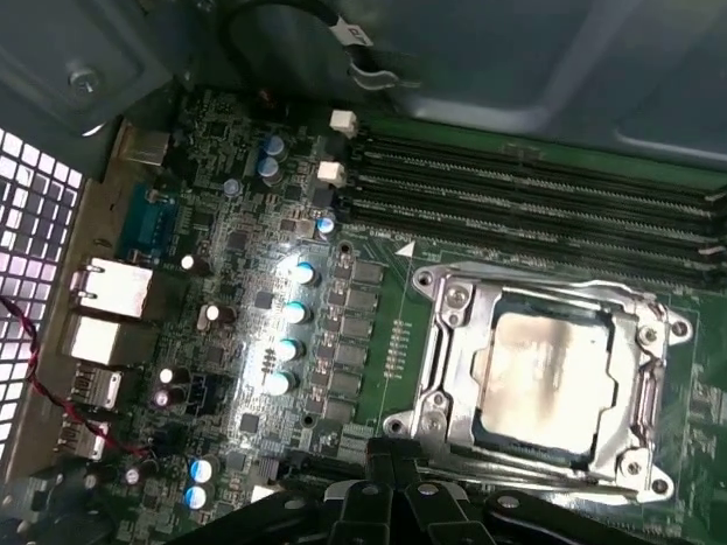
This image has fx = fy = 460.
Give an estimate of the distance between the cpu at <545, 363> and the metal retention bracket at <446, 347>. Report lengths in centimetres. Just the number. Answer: 3.5
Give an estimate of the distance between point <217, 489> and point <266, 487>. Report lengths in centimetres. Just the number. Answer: 2.5
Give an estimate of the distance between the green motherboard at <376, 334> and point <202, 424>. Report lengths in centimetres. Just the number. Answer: 7.5
